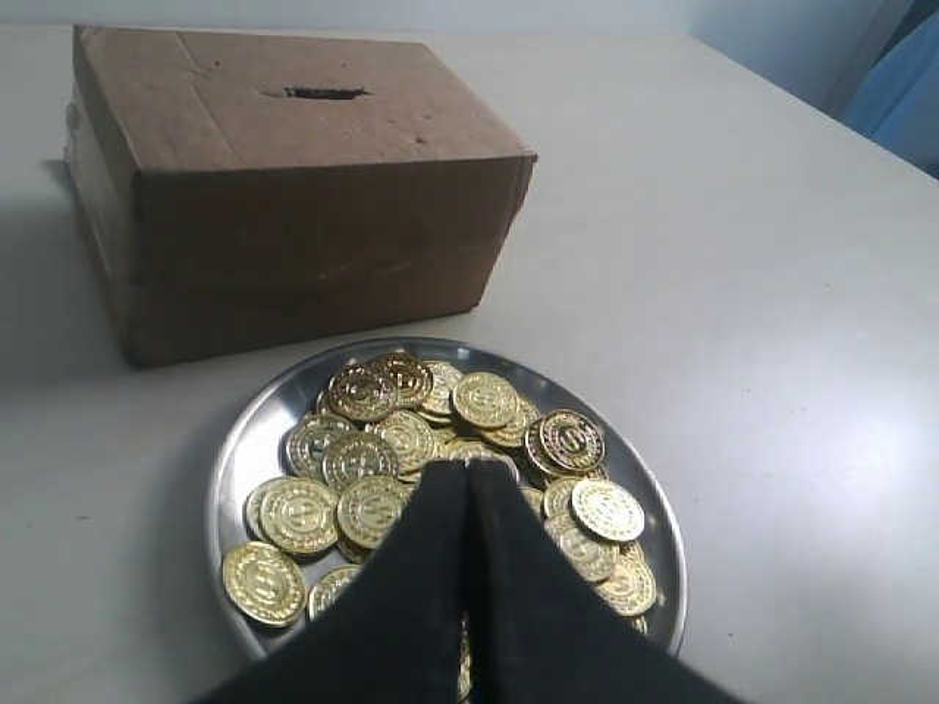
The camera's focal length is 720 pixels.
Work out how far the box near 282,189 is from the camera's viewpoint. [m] 0.301 m
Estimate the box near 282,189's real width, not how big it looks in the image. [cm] 22.1 cm
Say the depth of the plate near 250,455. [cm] 29.8 cm
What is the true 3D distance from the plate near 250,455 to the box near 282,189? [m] 0.111 m
